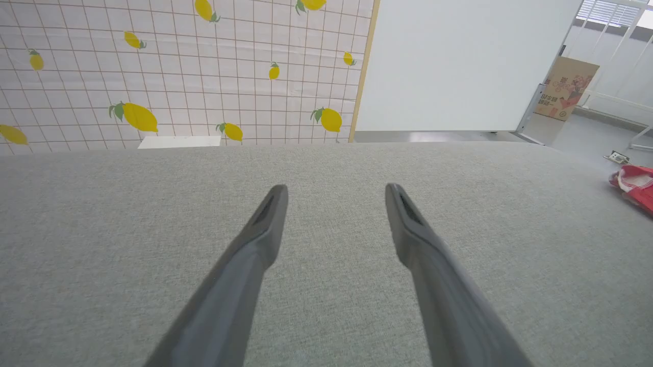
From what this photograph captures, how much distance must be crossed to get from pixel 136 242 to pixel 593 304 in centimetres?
37.6

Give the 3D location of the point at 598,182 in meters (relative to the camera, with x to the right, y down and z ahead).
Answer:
(0.474, 0.013, 0.406)

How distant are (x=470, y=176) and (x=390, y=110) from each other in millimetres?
866

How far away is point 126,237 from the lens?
0.197 meters

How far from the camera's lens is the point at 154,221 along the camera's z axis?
0.214m

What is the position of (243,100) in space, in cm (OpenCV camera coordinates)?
(-25.0, -23.3, 78.4)

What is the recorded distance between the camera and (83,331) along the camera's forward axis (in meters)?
0.139

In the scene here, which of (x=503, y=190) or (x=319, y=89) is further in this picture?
(x=319, y=89)

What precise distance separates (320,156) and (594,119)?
333.1 centimetres

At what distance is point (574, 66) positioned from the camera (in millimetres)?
1936

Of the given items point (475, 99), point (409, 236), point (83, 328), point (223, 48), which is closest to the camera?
point (409, 236)

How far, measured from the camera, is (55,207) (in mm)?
215

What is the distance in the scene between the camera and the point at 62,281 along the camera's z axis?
0.528 ft

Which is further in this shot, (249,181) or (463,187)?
(463,187)

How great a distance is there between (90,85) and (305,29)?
604mm

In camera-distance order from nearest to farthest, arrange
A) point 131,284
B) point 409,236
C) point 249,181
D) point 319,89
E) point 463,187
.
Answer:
point 409,236
point 131,284
point 249,181
point 463,187
point 319,89

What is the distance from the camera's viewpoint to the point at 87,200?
0.745 ft

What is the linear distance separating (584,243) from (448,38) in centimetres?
103.9

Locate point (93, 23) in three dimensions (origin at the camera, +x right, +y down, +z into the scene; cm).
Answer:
(-55.5, -36.7, 58.0)

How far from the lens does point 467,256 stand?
22.1cm

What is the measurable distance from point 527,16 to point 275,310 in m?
1.536

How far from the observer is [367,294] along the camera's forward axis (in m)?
0.180

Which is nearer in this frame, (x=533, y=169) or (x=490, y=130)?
(x=533, y=169)
